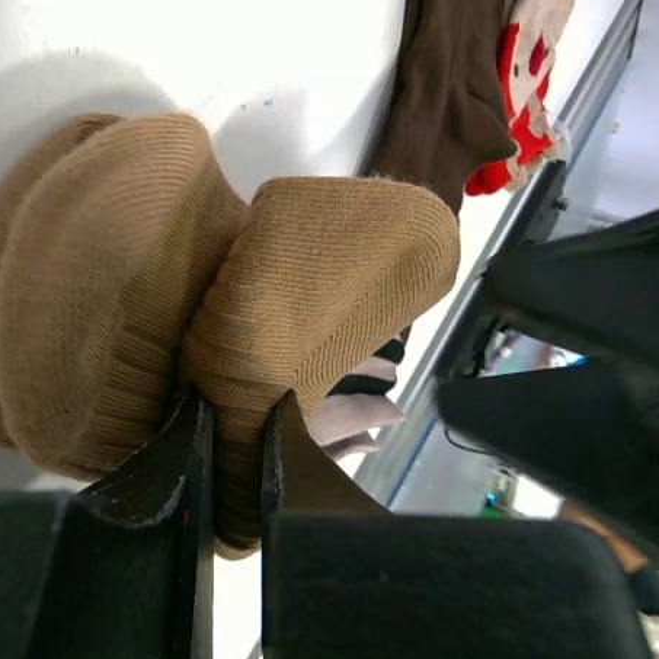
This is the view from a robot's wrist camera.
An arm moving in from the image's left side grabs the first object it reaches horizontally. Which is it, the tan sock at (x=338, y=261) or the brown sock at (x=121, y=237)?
the brown sock

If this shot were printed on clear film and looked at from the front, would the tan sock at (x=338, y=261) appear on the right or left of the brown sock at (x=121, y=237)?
right

